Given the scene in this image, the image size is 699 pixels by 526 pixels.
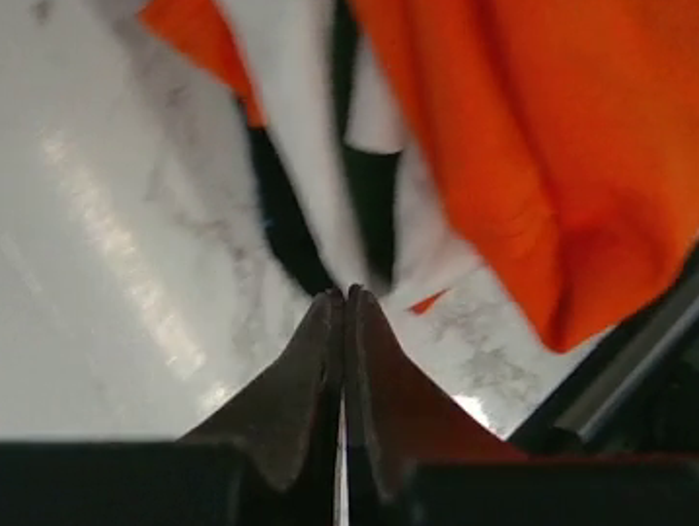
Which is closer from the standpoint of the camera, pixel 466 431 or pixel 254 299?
pixel 466 431

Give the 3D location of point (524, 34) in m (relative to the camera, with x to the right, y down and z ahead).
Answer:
(0.049, -0.064, 0.208)

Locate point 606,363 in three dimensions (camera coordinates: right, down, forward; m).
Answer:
(0.160, 0.062, 0.479)

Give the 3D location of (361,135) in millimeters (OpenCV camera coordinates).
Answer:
(4, -43, 253)

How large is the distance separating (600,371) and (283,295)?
0.238 meters

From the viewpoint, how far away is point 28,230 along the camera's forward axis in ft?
0.893

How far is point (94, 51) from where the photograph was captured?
0.275 m

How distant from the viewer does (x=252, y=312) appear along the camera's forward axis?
1.078ft

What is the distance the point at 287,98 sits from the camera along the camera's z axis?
0.241m

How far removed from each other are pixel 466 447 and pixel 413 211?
7.60 inches

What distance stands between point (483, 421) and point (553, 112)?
0.775 feet

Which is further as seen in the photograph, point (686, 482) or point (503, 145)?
point (503, 145)

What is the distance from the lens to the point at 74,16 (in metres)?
0.269

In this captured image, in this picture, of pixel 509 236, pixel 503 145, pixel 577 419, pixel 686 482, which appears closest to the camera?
pixel 686 482

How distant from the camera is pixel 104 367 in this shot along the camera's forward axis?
296 millimetres

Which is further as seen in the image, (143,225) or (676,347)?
(676,347)

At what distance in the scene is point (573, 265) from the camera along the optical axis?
27.5 centimetres

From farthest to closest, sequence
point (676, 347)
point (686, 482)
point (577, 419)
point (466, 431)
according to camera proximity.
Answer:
point (676, 347) → point (577, 419) → point (466, 431) → point (686, 482)

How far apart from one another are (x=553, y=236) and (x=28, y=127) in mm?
190

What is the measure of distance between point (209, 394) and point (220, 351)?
1.8cm

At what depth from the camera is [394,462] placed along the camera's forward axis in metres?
0.071

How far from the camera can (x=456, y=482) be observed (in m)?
0.033

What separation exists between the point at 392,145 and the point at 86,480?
23.1 centimetres
